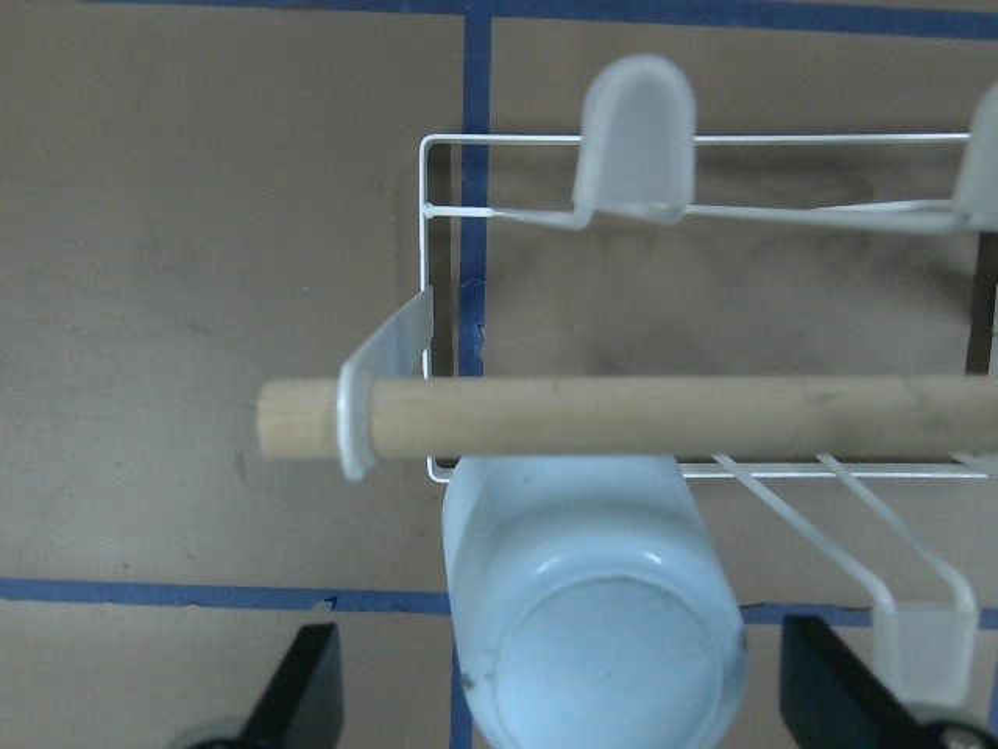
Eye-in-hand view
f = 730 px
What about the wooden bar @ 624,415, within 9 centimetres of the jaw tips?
Yes.
